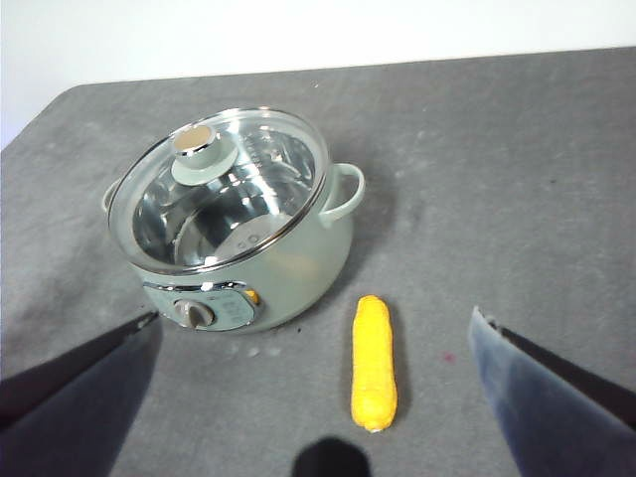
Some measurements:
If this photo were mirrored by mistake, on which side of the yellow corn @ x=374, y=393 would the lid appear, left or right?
right

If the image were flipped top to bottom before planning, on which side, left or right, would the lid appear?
left

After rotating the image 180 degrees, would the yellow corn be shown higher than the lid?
yes

